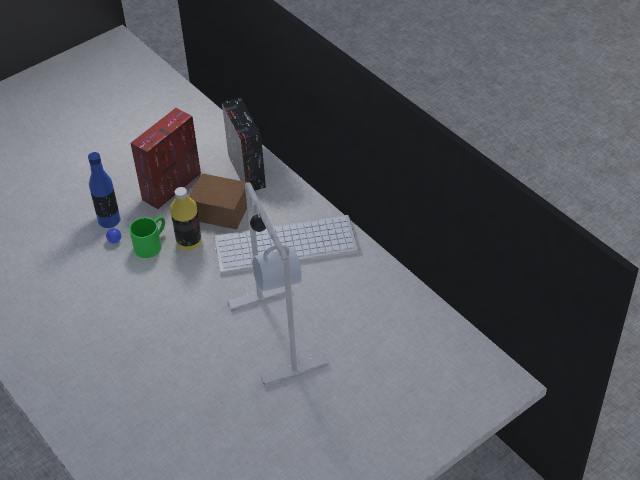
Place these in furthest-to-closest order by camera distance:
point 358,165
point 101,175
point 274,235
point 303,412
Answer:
point 358,165, point 101,175, point 303,412, point 274,235

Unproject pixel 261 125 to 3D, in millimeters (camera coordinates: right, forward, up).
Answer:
(-190, 3653, 372)

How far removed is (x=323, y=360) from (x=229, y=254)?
414 millimetres

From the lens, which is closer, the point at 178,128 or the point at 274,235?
the point at 274,235

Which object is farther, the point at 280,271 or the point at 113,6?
the point at 113,6

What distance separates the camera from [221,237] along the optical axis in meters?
2.913

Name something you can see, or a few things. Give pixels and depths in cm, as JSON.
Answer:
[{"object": "bottle", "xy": [185, 221], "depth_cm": 283.1}]

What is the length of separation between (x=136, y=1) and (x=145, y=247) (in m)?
2.395

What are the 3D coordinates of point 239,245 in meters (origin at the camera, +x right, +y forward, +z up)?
(-0.207, 2.892, -0.014)

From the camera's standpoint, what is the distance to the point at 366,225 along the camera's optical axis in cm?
340.3

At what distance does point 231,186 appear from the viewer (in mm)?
2957

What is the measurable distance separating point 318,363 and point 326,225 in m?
0.445

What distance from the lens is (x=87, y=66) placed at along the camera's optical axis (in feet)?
11.295

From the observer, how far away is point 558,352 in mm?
2889

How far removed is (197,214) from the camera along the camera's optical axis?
9.368 ft

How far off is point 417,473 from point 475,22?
9.166 ft

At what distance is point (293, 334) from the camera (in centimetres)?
252.3

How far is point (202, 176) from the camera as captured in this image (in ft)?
9.799
